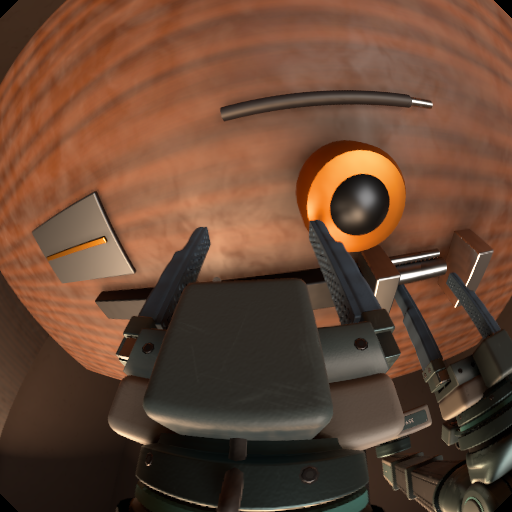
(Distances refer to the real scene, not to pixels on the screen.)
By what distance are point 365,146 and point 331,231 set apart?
0.07 metres

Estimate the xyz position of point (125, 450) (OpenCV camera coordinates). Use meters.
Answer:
(-1.521, 2.268, 1.348)

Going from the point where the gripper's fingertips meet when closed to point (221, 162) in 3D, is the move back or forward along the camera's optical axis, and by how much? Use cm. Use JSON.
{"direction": "forward", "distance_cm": 2.0}

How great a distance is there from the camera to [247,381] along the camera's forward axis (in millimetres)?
29

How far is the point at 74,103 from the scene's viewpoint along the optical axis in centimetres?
13.6

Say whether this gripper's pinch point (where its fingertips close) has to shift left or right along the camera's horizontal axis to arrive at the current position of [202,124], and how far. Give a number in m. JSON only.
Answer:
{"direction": "left", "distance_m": 0.052}

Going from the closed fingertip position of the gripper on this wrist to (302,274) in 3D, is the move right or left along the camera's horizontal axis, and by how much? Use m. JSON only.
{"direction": "right", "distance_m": 0.053}

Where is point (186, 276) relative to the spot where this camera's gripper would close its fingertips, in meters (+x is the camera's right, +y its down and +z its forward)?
(-0.042, 0.031, -0.051)

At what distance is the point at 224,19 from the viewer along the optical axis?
0.333ft

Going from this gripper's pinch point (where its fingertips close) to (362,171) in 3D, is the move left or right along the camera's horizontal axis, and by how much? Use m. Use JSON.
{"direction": "right", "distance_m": 0.077}

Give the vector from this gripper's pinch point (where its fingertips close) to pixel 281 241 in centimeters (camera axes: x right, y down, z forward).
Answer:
(2.6, 0.3, 6.6)

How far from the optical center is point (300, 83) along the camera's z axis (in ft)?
0.46

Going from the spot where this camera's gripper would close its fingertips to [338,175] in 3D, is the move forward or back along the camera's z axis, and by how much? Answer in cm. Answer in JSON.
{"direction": "back", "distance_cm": 2.9}

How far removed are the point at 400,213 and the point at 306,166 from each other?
0.09m

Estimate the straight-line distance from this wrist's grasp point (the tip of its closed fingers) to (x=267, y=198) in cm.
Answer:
5.6

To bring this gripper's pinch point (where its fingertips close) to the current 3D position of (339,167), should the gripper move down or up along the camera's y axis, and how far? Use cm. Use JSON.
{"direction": "up", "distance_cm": 4.5}

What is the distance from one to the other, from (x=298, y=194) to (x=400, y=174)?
0.09m

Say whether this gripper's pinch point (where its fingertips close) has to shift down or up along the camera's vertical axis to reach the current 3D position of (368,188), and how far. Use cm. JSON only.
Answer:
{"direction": "up", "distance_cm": 3.1}

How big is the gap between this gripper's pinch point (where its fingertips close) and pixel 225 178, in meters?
0.07

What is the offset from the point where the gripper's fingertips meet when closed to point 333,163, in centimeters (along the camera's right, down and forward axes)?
(5.4, -4.8, -3.2)
